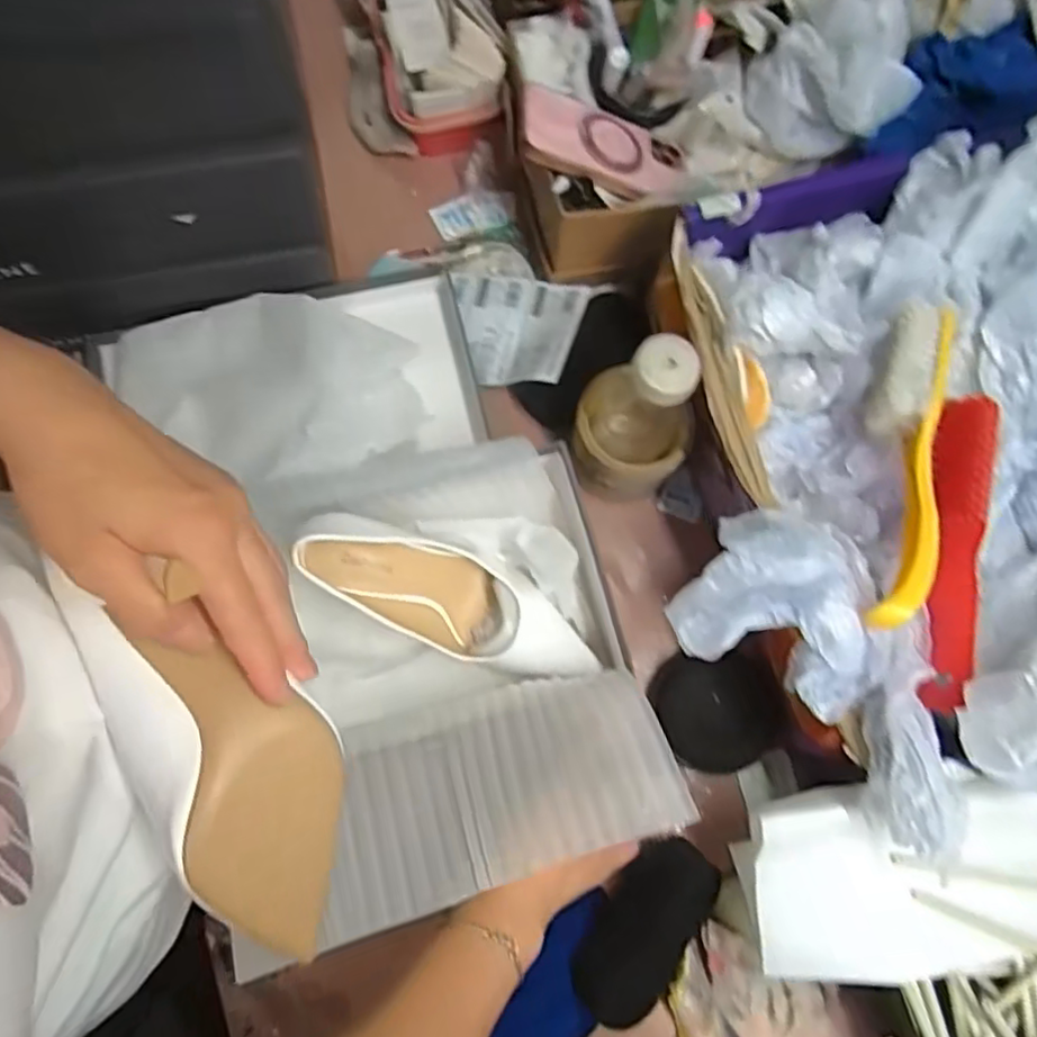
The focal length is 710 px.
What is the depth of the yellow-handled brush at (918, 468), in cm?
42.9
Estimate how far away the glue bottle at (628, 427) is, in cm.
51.0
